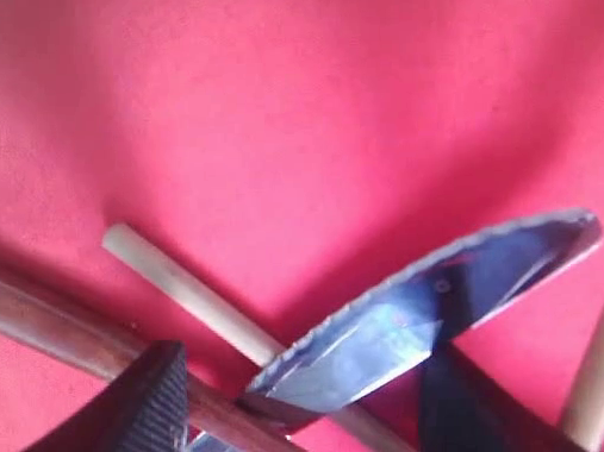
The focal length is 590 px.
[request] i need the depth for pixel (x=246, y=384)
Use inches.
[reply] Depth: 5.1 in.
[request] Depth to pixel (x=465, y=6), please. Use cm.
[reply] About 9.4 cm from the camera.
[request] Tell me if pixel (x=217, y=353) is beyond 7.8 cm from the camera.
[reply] Yes
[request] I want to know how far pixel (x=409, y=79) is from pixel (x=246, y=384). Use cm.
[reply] ~7.3 cm
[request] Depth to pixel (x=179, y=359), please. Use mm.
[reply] Maybe 109 mm.
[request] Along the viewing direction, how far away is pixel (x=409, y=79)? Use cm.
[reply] Around 10.0 cm.
